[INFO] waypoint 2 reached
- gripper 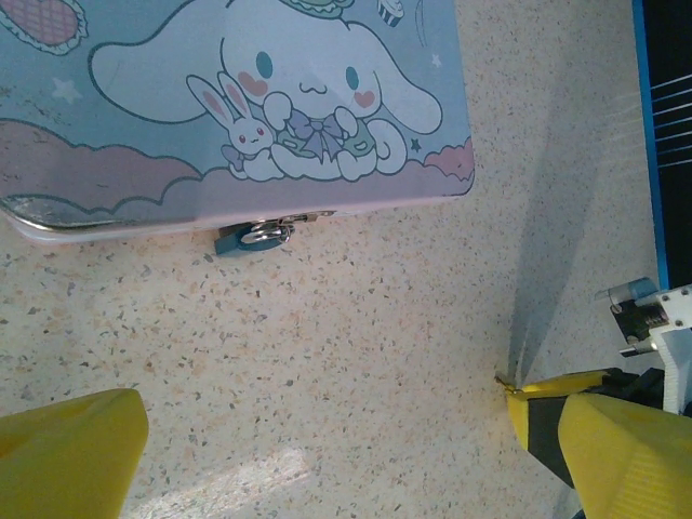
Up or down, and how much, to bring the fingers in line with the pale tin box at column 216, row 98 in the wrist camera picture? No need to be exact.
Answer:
Roughly 6 cm up.
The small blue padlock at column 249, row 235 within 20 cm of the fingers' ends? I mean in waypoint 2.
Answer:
Yep.
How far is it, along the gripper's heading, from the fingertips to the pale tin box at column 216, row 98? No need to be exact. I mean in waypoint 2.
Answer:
Looks like 6 cm.
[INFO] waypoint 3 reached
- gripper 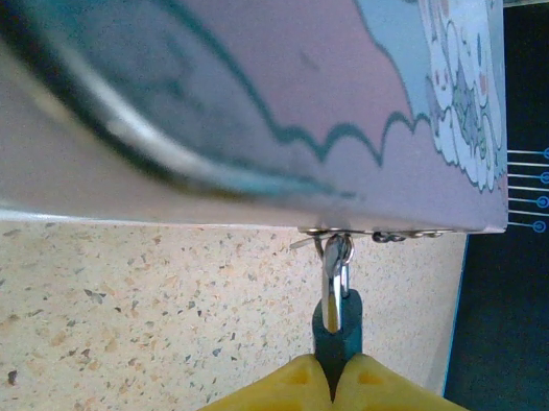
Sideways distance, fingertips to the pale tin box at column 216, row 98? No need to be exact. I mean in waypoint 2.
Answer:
Approximately 4 cm to the left.
